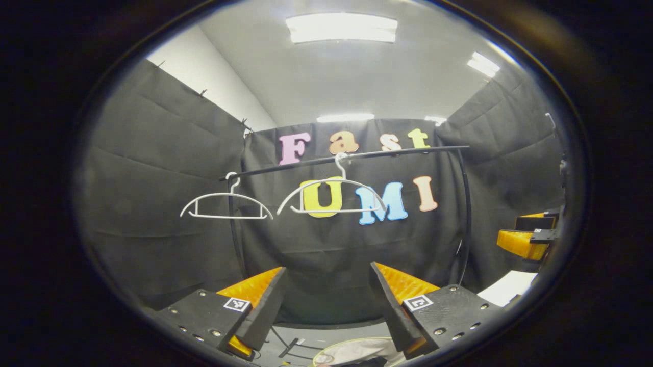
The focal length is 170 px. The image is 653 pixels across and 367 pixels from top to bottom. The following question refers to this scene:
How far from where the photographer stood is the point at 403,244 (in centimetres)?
93.7

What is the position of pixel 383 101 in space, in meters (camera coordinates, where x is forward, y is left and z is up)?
(2.222, -0.930, 1.559)

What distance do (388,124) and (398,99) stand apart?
1420 mm

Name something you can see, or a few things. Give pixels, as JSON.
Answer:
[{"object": "thin black metal clothes rail", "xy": [352, 156]}]

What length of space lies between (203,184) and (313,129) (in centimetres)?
104.5

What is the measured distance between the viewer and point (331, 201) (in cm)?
113.3

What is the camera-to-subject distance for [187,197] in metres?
0.72

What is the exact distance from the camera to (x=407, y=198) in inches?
40.83

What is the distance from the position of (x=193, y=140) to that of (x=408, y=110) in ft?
9.92

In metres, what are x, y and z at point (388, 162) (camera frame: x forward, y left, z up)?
(1.154, -0.471, 0.191)

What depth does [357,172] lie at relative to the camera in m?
1.18

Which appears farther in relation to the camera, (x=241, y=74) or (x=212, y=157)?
(x=241, y=74)

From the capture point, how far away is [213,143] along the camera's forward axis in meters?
1.01

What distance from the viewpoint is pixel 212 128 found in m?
1.00

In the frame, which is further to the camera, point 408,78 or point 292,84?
point 292,84

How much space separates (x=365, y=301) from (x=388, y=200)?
866 millimetres

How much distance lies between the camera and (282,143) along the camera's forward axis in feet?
4.53

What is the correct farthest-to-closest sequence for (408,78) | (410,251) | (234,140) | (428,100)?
1. (428,100)
2. (408,78)
3. (234,140)
4. (410,251)
